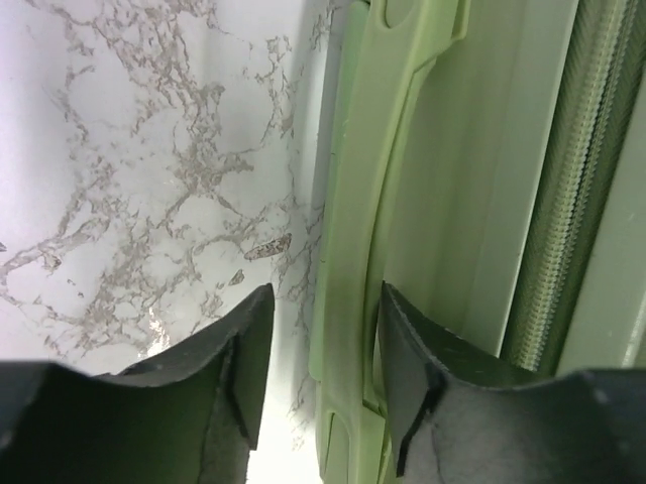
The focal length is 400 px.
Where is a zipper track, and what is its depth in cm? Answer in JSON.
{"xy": [604, 63], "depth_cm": 9.0}
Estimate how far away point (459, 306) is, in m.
0.119
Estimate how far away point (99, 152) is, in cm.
13.8
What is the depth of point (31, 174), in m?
0.128
